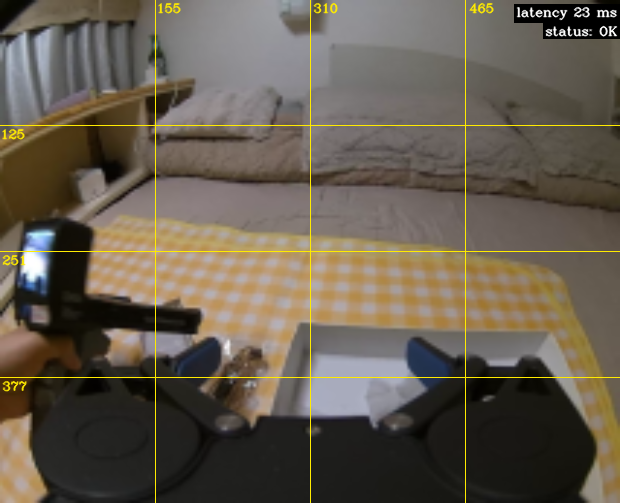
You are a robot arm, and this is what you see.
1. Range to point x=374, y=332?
29.6 cm
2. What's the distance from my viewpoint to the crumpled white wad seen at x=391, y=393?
24.9 cm
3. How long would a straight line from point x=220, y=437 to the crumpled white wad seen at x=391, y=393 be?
23.3 cm
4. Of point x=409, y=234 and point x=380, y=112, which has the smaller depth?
Point x=409, y=234
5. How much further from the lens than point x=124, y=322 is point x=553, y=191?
46.8 cm
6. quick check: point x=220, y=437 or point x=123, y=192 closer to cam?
Point x=220, y=437
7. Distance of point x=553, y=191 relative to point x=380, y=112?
60.1 cm
